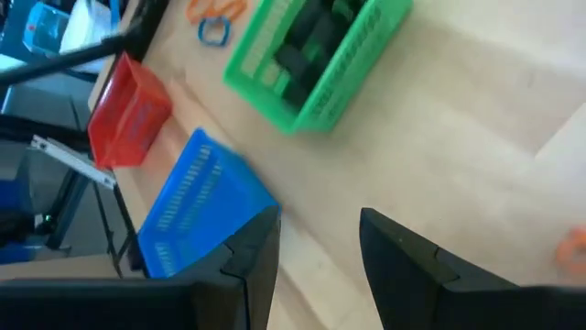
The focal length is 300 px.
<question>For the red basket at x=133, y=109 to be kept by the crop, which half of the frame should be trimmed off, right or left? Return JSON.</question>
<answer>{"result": "right"}</answer>
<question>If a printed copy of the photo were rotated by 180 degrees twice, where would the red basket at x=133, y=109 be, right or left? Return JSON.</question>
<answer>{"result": "left"}</answer>
